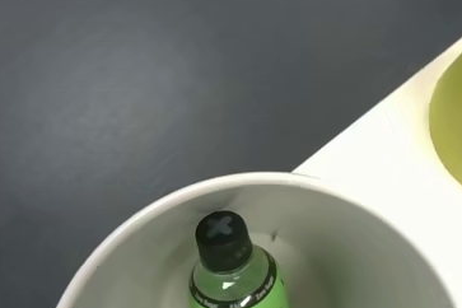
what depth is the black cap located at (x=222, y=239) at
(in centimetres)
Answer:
28.3 centimetres
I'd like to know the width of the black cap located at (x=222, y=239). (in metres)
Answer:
0.029 metres
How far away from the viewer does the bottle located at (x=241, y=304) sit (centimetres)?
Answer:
29.8 centimetres
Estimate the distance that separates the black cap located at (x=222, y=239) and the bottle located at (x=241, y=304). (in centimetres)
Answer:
4.4 centimetres
